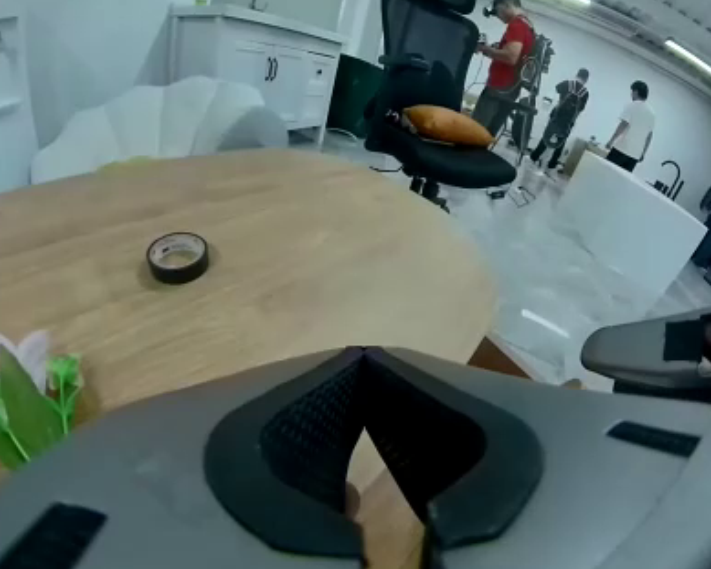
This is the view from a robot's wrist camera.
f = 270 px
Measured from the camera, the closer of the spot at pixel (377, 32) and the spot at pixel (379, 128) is the spot at pixel (379, 128).
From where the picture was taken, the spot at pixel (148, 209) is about 27.8 centimetres away.
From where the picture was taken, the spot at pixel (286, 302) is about 24.8 centimetres away.
